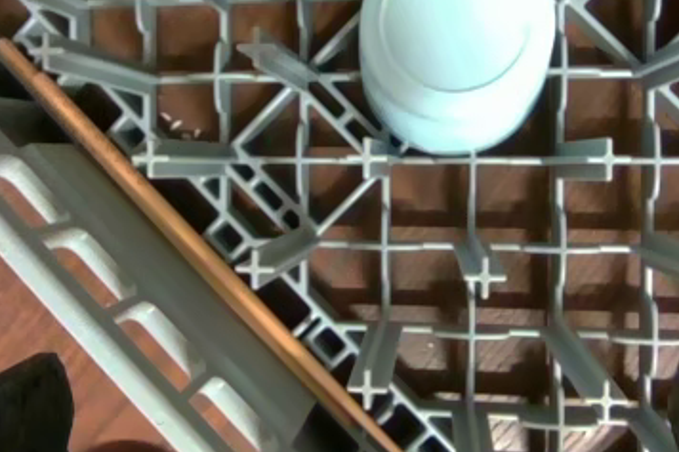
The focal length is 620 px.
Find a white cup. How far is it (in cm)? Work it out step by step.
Position in the image: (458, 2)
Edge pixels: (359, 41), (552, 41)
Size in pixels = 552 - 359 = 193 px
True size ≈ 5.6 cm
Distance = focal length × true size / size in pixels = 620 × 5.6 / 193 = 18.0 cm
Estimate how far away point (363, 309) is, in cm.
29.5
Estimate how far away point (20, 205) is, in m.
0.251
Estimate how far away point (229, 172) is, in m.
0.283
